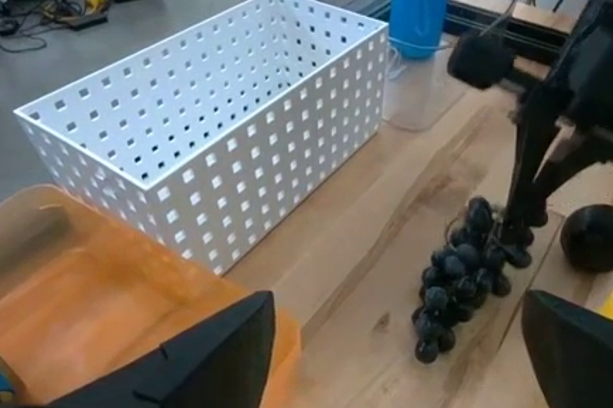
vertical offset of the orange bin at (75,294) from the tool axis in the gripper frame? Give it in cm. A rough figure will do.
12cm down
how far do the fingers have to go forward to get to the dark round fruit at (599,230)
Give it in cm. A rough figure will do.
~25cm
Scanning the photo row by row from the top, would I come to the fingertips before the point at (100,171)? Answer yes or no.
No
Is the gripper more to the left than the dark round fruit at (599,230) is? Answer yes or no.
Yes
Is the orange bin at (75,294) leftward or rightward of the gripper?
Left
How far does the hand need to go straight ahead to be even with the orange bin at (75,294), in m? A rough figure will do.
~0.22m
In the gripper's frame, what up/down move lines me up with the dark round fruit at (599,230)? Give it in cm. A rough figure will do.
7cm down
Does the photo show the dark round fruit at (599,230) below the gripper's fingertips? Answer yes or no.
No
